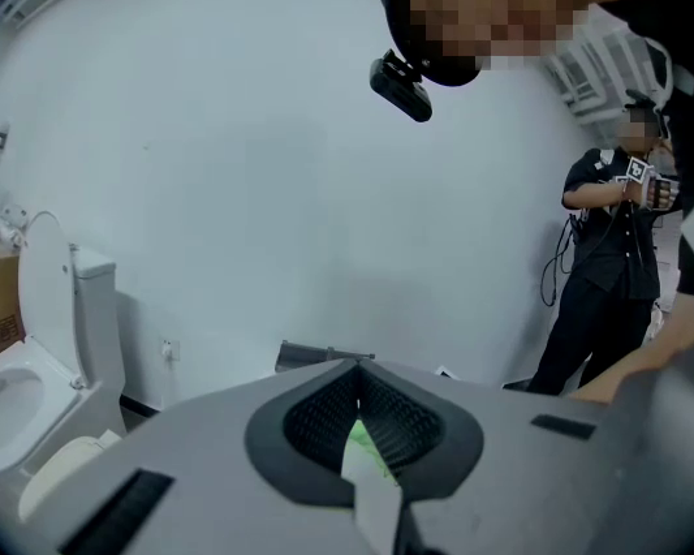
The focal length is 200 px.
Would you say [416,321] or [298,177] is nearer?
[298,177]

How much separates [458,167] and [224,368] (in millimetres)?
1047

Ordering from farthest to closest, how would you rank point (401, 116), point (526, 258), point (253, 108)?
1. point (526, 258)
2. point (401, 116)
3. point (253, 108)

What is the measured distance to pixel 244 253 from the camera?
0.502 meters

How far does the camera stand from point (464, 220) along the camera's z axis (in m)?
0.604

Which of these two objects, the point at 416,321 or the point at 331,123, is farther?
the point at 416,321

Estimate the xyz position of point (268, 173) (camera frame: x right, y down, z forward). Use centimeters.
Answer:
(-21.2, -27.7, 46.9)

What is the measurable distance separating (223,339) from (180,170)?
0.519 meters

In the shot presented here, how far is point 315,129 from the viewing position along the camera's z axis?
18.30 inches

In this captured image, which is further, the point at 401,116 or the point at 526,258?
the point at 526,258

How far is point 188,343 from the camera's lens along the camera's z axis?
1.720ft

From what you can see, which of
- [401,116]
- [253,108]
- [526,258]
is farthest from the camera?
[526,258]

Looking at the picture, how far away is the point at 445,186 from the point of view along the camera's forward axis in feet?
1.865

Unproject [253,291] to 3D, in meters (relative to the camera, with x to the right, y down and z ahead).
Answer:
(-0.266, 0.041, 0.528)

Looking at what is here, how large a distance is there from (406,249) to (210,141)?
66.2 centimetres

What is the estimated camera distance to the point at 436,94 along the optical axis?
0.498 m

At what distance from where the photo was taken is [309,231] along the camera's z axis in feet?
1.708

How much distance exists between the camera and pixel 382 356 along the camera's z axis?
2.122ft

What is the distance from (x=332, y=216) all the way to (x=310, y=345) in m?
0.393

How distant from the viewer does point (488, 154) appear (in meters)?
0.579

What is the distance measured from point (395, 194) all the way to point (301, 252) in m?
0.321

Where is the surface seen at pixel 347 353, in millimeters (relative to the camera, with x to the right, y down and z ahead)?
(0, 235, 584)

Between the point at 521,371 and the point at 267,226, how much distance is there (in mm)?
1518
